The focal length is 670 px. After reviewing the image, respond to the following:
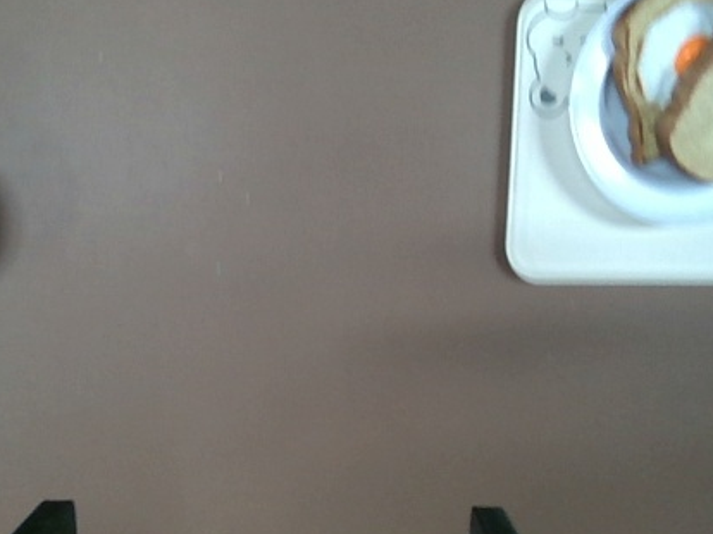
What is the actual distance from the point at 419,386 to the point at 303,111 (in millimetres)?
286

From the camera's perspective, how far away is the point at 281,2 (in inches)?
23.84

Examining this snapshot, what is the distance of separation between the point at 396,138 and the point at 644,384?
13.70 inches

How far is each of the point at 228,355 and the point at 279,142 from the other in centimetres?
20.8

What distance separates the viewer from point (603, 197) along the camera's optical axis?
2.152 feet

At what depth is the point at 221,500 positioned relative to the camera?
2.134 feet

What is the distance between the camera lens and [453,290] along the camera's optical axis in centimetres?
65.1

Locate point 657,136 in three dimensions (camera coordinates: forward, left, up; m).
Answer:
(0.620, -0.270, 0.117)

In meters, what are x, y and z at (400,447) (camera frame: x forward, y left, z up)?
(0.662, -0.043, -0.179)

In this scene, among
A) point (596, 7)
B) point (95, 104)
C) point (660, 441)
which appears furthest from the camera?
point (660, 441)

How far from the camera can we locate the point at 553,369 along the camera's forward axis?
0.668 m

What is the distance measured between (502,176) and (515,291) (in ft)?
0.367

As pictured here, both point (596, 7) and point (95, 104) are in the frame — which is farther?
point (596, 7)

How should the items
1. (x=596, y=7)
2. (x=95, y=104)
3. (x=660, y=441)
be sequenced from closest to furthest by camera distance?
(x=95, y=104) → (x=596, y=7) → (x=660, y=441)

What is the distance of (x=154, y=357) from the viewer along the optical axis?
62.8 centimetres

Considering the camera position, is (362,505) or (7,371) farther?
(362,505)

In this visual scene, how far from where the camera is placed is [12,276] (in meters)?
0.606

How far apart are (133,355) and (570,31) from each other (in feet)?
1.677

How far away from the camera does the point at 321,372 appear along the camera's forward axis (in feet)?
2.121

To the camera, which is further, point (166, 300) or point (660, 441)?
point (660, 441)

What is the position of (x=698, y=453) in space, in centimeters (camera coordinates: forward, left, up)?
(69.0, -34.7, -19.1)

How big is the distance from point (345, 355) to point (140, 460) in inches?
8.93

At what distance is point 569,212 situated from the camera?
65.3cm
